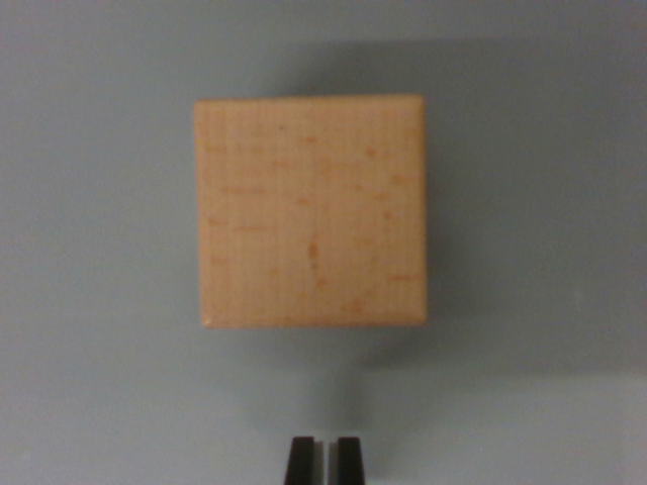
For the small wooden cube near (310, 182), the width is 43 millimeters.
